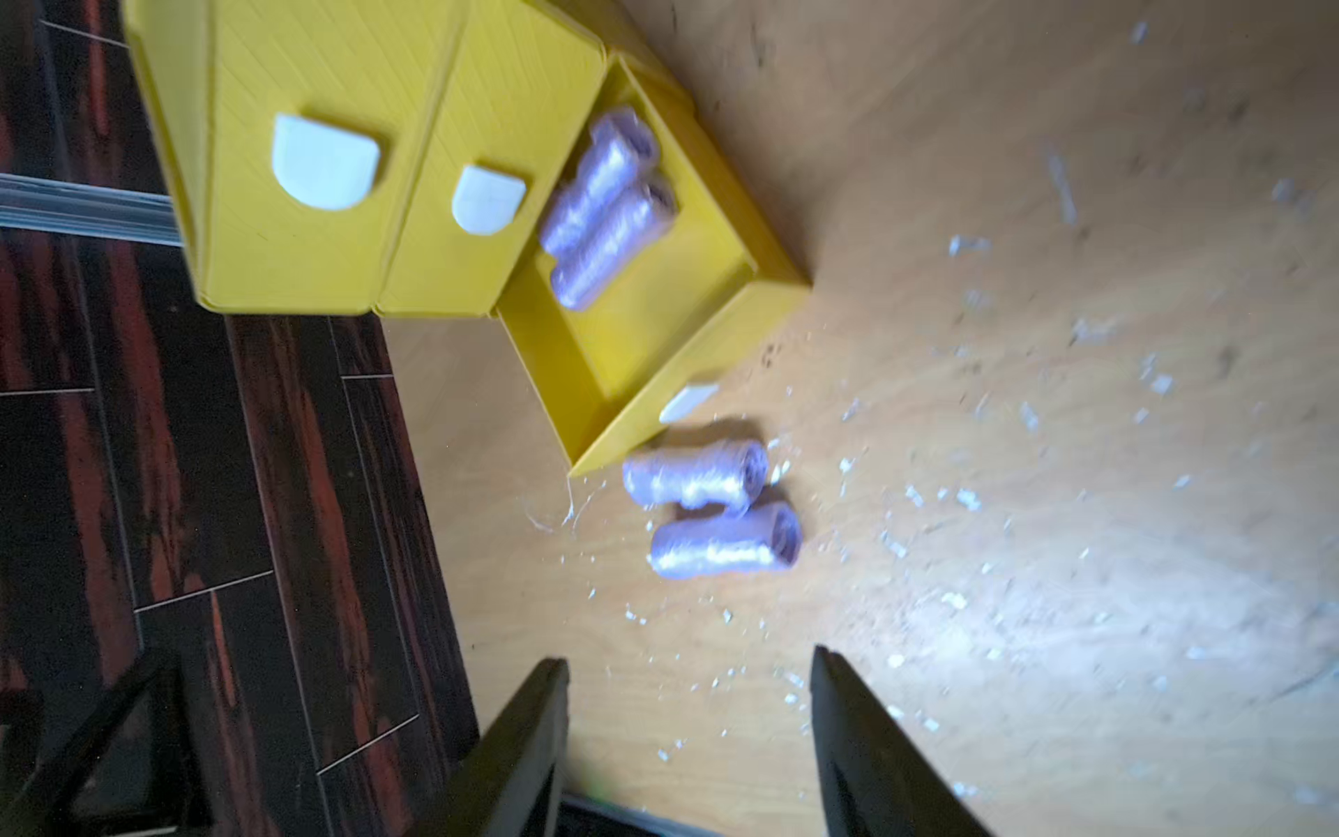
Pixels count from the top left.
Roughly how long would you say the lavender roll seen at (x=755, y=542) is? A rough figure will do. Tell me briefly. Estimated 10 centimetres.
